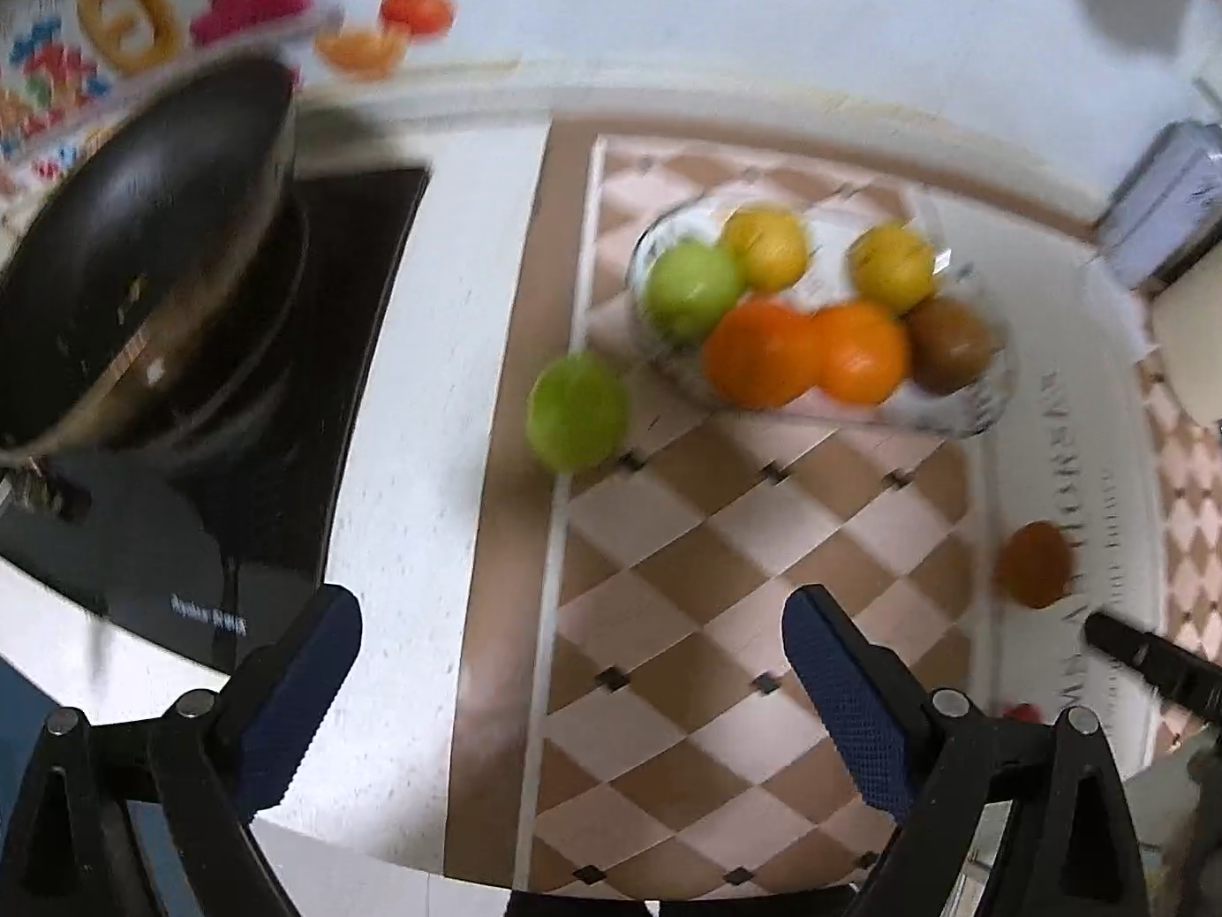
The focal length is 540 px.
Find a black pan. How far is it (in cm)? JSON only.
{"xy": [133, 276], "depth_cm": 31.3}
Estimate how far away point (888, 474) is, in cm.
29.7
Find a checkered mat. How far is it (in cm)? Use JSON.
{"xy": [743, 629], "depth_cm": 27.5}
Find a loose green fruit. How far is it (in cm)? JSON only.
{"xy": [577, 410], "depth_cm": 27.3}
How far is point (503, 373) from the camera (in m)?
0.334
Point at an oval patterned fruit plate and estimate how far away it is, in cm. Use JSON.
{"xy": [968, 413], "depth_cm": 28.7}
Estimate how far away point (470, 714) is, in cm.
26.8
